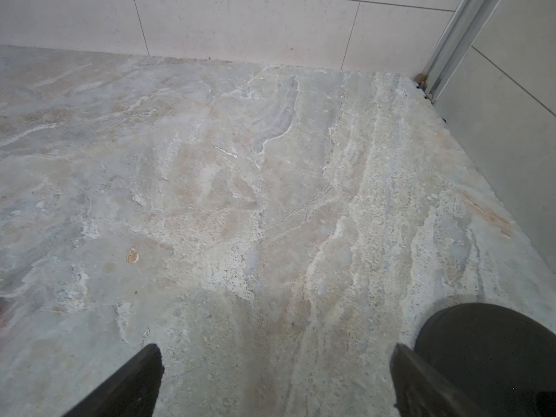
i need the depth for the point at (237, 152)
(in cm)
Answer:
25.2 centimetres.
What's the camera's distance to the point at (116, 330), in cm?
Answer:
14.2 centimetres.
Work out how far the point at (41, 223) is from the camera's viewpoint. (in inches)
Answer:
7.1 inches.
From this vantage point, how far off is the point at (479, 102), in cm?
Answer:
28.9 centimetres.
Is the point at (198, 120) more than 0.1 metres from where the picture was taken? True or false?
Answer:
True.
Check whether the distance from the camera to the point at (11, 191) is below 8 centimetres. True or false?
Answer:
False.
